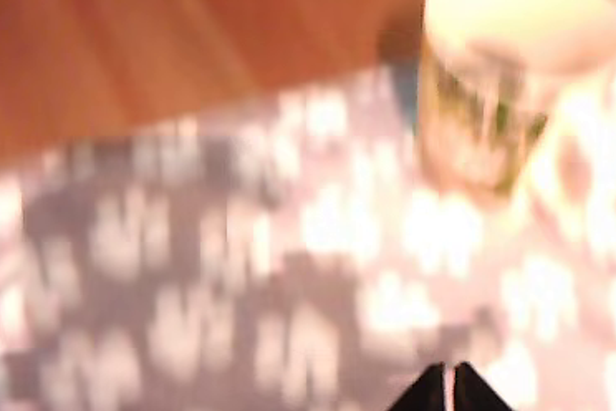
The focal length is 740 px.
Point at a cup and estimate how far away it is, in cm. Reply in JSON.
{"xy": [529, 20], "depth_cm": 33.0}
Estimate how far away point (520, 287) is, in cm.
30.8
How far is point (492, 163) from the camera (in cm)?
30.7
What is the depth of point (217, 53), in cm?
36.4
